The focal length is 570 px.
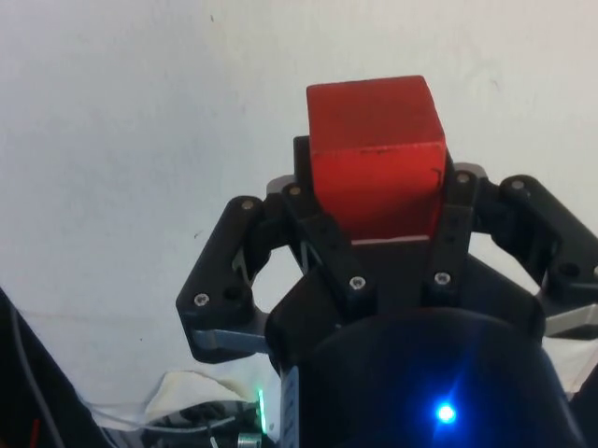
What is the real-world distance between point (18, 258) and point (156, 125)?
242mm

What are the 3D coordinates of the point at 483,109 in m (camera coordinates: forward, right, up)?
(0.546, 0.174, 0.119)

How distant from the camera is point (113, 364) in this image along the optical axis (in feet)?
2.62

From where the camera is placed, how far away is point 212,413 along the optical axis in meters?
0.89

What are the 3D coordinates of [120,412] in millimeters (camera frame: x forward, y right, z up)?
(882, -278, -274)

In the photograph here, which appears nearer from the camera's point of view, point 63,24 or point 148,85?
point 63,24

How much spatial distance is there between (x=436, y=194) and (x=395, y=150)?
0.83 inches

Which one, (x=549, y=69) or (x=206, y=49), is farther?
(x=549, y=69)

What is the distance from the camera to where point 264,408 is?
78.2 cm

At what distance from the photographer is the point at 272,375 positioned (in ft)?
2.59

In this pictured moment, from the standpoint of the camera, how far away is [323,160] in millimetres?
171

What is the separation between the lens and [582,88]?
0.54m

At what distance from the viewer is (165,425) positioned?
0.92m

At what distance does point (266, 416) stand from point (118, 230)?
1.102 feet

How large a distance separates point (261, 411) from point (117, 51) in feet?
1.69

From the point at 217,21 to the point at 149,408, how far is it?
61.7 centimetres

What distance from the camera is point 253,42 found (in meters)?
0.47

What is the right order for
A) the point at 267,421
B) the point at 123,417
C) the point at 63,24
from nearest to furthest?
the point at 63,24, the point at 267,421, the point at 123,417

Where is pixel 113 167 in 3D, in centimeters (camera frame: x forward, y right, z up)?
(55.0, -18.0, 6.4)

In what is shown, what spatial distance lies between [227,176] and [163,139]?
0.243 feet

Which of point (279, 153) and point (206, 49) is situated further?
point (279, 153)

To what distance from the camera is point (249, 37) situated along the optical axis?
0.47 meters

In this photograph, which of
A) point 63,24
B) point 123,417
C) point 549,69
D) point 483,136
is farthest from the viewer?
point 123,417
